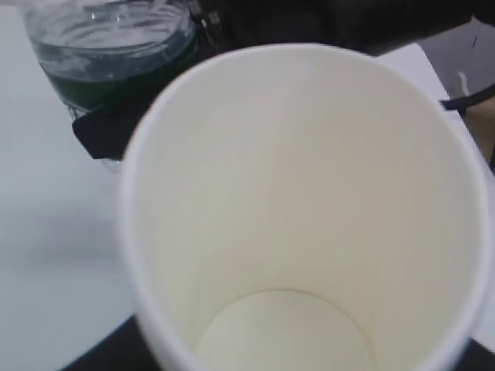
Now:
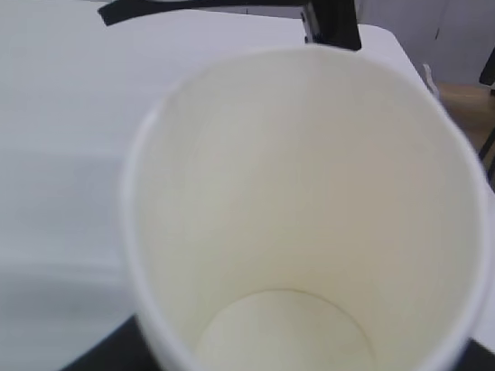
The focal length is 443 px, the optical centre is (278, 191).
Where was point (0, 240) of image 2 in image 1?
[75, 219]
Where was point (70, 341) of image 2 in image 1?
[132, 301]
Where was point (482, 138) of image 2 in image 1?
out of view
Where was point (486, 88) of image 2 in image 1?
out of view
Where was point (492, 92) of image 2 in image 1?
out of view
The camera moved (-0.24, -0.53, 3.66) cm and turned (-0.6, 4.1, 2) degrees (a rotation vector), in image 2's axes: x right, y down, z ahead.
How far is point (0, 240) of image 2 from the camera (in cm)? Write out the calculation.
In image 1: (75, 219)
Lens distortion: small
Without the rotation = (75, 219) rotated by (0.6, -4.1, -2) degrees = (37, 223)
Disparity in x = 37 - 0 = 37 px
Pixels from centre = 37 - 278 = -241 px
Depth = (focal length * move right - pixels from centre * move ahead) / disparity = (443 * (-0.24) - (-241) * 3.66) / 37 = (-106.32 - (-882.06)) / 37 = 775.74 / 37 = 21.0 cm
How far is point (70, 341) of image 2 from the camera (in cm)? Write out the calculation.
In image 1: (132, 301)
Lens distortion: small
Without the rotation = (132, 301) rotated by (0.6, -4.1, -2) degrees = (100, 305)
Disparity in y = 305 - 341 = -36 px
Pixels from centre = 305 - 191 = 114 px
Depth = (focal length * move down - pixels from centre * move ahead) / disparity = (443 * (-0.53) - 114 * 3.66) / (-36) = (-234.79 - 417.24) / (-36) = -652.03 / (-36) = 18.1 cm
